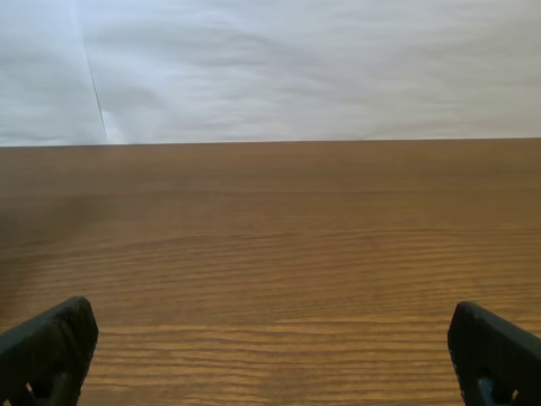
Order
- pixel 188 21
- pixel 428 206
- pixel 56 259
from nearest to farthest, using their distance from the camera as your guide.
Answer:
pixel 56 259
pixel 428 206
pixel 188 21

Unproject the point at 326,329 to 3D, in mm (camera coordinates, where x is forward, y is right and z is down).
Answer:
(306, 47, 106)

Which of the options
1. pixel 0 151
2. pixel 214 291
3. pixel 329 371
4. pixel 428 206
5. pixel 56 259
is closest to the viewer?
pixel 329 371

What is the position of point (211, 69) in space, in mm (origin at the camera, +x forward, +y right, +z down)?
(564, -90, -204)

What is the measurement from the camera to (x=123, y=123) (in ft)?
1.99

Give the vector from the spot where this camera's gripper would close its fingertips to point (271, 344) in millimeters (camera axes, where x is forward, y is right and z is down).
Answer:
(195, 0, 82)

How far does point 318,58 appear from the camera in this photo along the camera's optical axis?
0.56 m

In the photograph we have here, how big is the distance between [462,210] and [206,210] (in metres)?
0.32

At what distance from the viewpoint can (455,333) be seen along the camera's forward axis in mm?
96

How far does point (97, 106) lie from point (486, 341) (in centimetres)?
63.0

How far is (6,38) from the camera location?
1.736 feet

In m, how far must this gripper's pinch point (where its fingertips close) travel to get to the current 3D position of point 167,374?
0.21

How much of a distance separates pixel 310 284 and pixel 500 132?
0.51 meters

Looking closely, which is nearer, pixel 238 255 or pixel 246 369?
pixel 246 369

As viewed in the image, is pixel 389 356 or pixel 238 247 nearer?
pixel 389 356

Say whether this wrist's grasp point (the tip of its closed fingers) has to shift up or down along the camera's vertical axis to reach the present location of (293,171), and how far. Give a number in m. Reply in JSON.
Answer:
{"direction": "up", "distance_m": 0.077}

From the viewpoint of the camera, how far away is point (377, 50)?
55.8 cm

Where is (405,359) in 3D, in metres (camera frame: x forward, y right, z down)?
(0.283, 0.104, 0.121)

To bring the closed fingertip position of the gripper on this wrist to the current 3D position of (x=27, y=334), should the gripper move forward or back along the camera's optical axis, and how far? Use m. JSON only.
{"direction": "back", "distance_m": 0.023}

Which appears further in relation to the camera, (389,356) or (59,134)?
(59,134)

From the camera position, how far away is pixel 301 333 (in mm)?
303

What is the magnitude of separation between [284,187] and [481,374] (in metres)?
0.42

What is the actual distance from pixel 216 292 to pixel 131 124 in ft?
1.26

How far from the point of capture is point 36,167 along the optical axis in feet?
1.81

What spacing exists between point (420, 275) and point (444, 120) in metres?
0.37

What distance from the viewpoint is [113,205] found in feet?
1.52

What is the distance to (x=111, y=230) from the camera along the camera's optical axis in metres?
0.42
